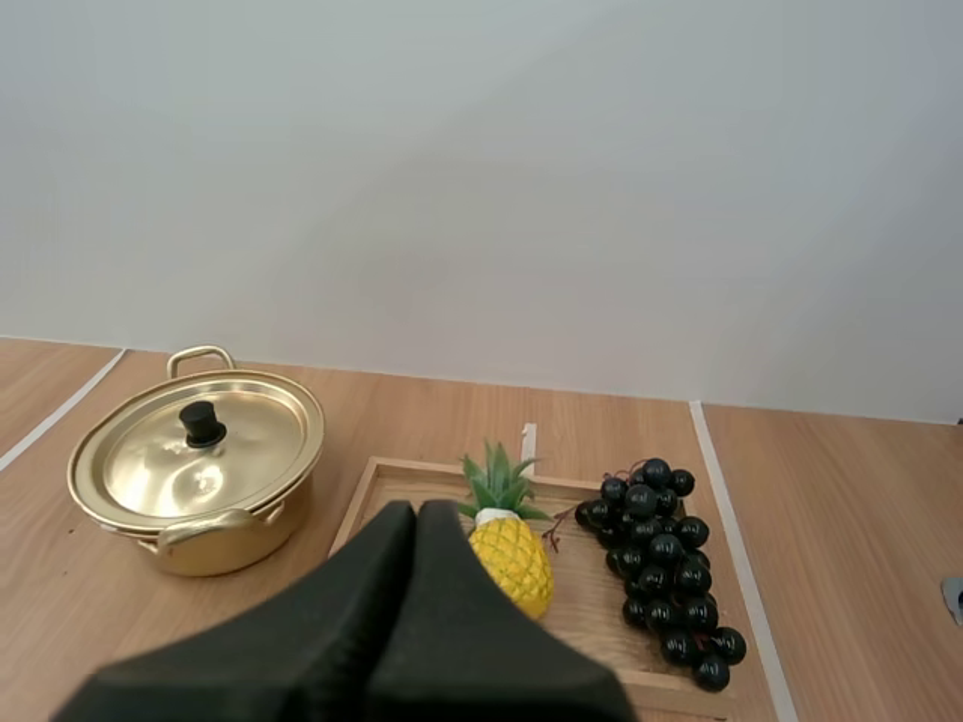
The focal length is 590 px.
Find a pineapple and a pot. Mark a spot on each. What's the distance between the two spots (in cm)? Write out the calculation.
Pineapple: pixel (509, 549), depth ~ 35.8 cm
Pot: pixel (196, 470), depth ~ 39.3 cm
Difference across the image ~ 21.5 cm
Depth difference = 39.3 - 35.8 = 3.5 cm
Straight-line distance = sqrt(difference across the image**2 + depth difference**2) = sqrt(21.5**2 + 3.5**2) = 21.8 cm
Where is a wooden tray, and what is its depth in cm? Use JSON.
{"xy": [583, 617], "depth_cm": 38.5}
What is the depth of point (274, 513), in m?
0.387
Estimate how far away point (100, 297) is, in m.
0.606
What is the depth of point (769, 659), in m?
0.373
